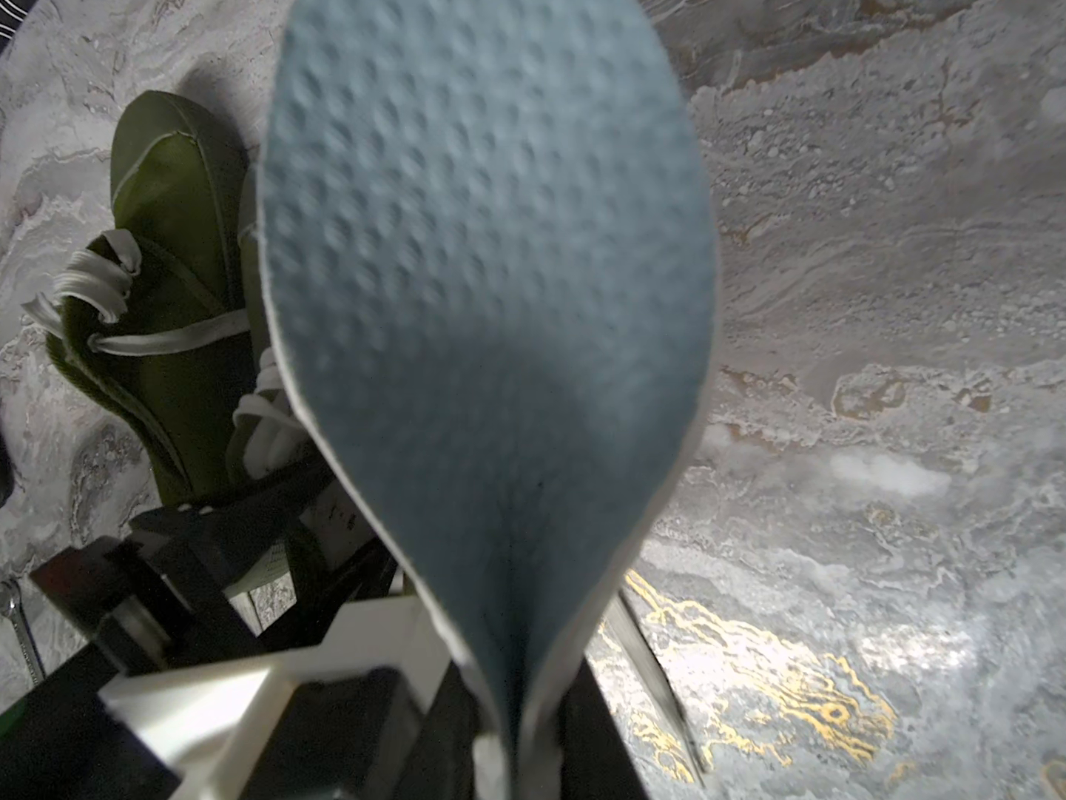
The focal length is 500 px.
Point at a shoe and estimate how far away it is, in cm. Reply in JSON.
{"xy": [142, 317], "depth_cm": 22.8}
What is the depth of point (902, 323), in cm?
16.6
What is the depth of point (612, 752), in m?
0.063
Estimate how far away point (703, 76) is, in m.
0.188
